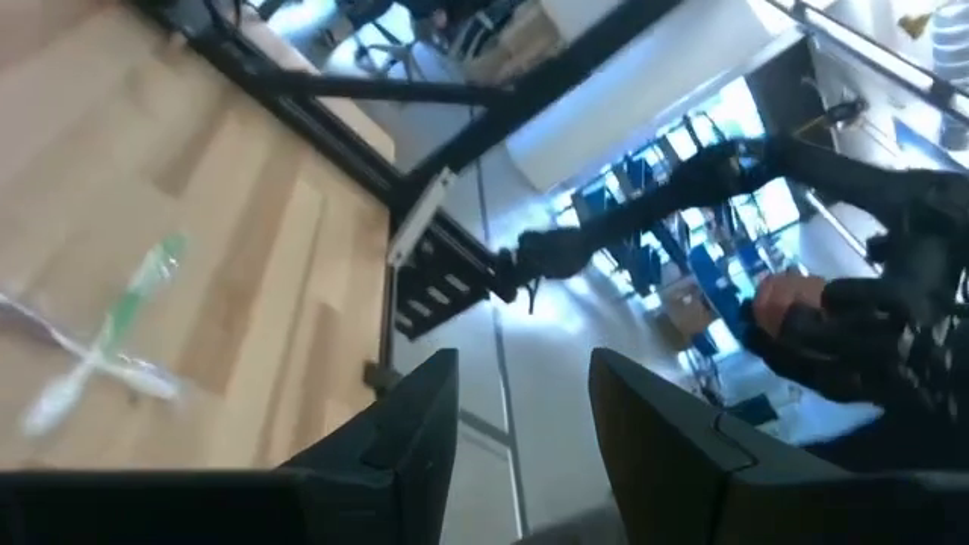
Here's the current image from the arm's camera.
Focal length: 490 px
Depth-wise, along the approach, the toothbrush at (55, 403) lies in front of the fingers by 14 cm.
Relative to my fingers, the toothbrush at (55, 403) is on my left.
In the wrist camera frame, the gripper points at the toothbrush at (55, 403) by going down.
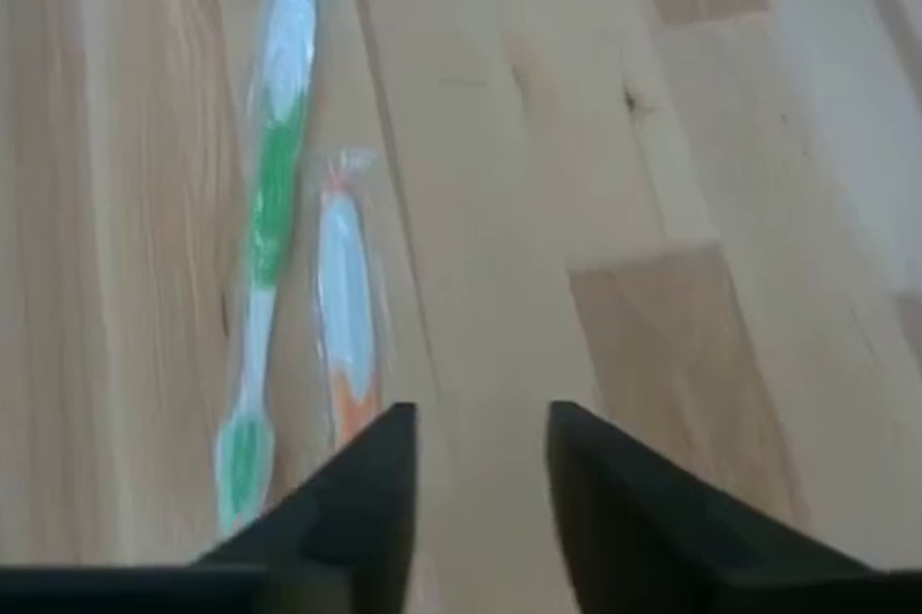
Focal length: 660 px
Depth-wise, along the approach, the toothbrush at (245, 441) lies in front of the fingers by 6 cm.
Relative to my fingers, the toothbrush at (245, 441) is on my left.
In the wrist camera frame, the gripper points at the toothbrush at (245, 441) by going down.
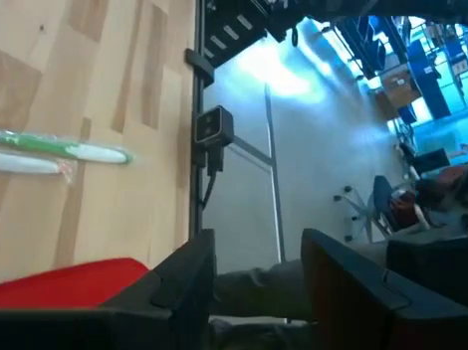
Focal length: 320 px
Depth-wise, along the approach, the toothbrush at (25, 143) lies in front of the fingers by 16 cm.
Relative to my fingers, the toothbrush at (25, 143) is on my left.
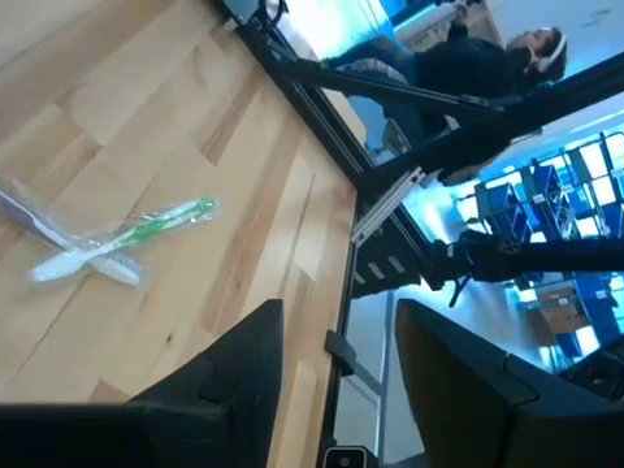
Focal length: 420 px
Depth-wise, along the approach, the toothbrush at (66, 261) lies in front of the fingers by 15 cm.
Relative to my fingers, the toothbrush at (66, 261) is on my left.
